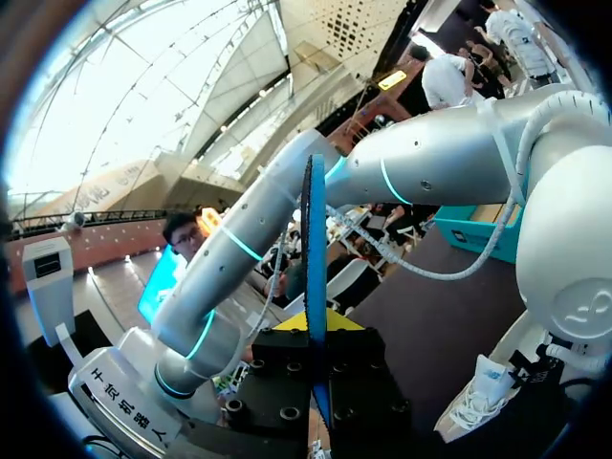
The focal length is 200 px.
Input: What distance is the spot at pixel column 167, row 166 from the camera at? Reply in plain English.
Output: As far as I can tell, the spot at pixel column 167, row 166 is 393 cm from the camera.
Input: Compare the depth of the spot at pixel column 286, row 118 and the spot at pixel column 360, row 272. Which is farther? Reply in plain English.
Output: Of the spot at pixel column 286, row 118 and the spot at pixel column 360, row 272, the camera is farther from the spot at pixel column 286, row 118.
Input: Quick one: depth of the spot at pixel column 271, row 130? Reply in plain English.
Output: From the lens, the spot at pixel column 271, row 130 is about 619 cm away.
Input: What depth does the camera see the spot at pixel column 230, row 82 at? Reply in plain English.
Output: The distance from the camera to the spot at pixel column 230, row 82 is 361 cm.
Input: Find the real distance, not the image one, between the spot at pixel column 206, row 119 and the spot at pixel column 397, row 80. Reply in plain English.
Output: Straight-line distance, the spot at pixel column 206, row 119 to the spot at pixel column 397, row 80: 559 cm.
